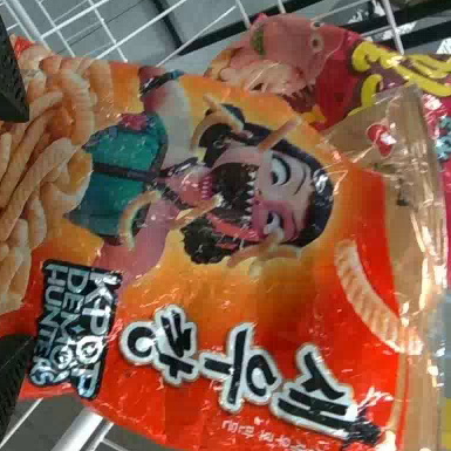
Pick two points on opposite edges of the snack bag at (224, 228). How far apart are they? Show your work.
Real size ≈ 13.8 cm
Edges: (163, 443), (263, 95)
Size in pixels = √((263 − 163)² + (443 − 95)²) = 362 px
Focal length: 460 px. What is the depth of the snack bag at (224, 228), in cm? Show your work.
Depth = focal length × real size ÷ size in pixels = 460 × 13.8 ÷ 362 = 17.5 cm
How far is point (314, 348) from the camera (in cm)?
16.3
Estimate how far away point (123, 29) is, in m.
1.45
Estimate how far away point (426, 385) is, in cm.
16.8
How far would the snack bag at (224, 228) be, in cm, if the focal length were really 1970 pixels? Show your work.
Depth = focal length × real size ÷ size in pixels = 1970 × 13.8 ÷ 362 = 75.1 cm
